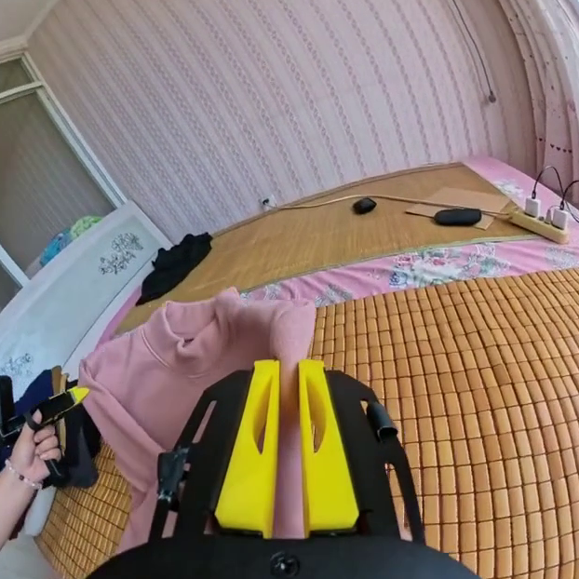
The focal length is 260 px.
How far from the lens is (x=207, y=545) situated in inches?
1.36

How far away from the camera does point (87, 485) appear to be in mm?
449

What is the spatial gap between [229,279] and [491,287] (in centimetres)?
88.8

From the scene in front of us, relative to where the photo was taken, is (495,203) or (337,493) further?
(495,203)

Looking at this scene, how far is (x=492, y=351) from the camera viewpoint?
0.370 metres

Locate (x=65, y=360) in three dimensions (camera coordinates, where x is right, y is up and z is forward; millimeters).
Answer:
(-1138, -279, 1003)

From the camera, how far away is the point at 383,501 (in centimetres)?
4.9

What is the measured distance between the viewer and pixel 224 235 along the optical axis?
1608 mm

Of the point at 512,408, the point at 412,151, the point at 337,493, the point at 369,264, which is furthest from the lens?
the point at 412,151

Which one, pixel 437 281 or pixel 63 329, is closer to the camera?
pixel 437 281

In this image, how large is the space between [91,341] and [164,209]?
3.336 feet

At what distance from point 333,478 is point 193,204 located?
1.878m

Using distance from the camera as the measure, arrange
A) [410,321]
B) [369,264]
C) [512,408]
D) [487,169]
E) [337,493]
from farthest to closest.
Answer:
[487,169] > [369,264] > [410,321] > [512,408] > [337,493]

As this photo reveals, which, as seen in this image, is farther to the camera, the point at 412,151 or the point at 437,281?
the point at 412,151

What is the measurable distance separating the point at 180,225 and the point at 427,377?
184.6 centimetres

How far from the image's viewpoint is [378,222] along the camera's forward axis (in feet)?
3.051

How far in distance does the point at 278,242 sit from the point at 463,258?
0.733 meters

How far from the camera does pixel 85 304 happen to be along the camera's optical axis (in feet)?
3.964

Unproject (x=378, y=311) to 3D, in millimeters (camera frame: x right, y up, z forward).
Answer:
(197, -43, 565)

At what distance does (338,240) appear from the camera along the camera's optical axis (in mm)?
927

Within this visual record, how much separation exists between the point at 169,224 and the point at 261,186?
0.730 m

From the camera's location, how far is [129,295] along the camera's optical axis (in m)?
1.457

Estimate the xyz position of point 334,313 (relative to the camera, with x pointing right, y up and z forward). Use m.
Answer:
(0.107, -0.054, 0.619)
